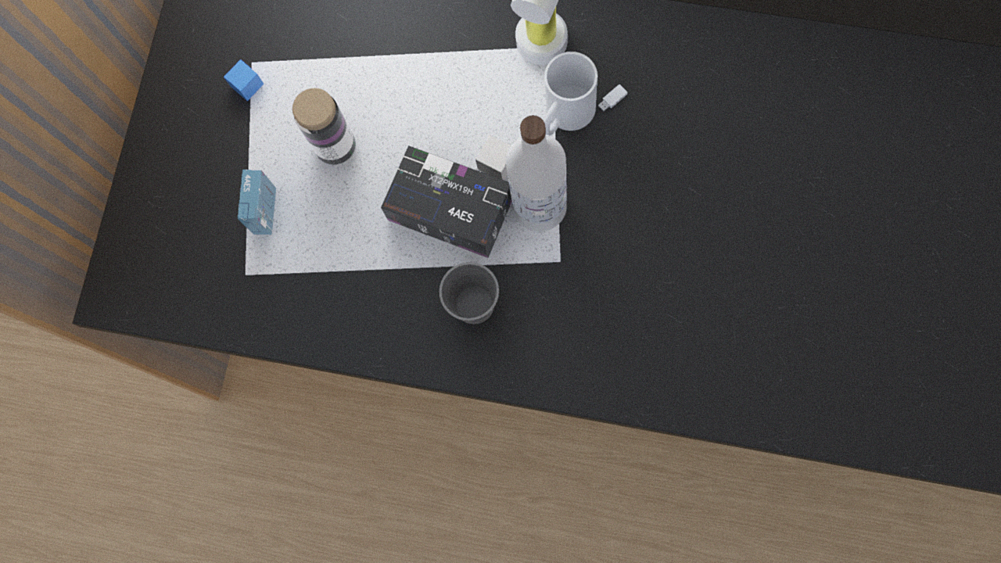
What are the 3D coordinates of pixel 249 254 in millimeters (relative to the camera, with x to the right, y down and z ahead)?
(-362, -39, 1571)

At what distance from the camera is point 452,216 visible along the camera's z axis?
150.0 centimetres

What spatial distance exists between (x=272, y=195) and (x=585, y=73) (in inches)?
18.90

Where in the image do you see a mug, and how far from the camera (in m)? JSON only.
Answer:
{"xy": [569, 84], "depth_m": 1.593}

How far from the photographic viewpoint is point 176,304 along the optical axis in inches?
61.44

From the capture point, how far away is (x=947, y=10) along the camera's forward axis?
6.332 ft

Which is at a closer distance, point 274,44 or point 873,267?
point 873,267

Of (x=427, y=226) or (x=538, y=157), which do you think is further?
(x=427, y=226)

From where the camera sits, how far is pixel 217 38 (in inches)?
65.23

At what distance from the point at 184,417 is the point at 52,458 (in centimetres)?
30.1

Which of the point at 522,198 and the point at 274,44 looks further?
the point at 274,44

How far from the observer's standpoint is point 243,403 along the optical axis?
93.88 inches

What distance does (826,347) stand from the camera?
148.7 cm

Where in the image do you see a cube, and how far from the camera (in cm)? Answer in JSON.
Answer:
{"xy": [493, 157], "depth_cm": 153.8}

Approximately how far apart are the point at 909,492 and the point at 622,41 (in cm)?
121.2

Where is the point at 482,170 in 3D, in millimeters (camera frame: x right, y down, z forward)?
(-26, -160, 1571)

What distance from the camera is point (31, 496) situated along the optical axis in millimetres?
2365

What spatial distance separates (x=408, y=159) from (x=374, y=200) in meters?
0.094

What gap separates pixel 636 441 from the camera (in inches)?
90.99
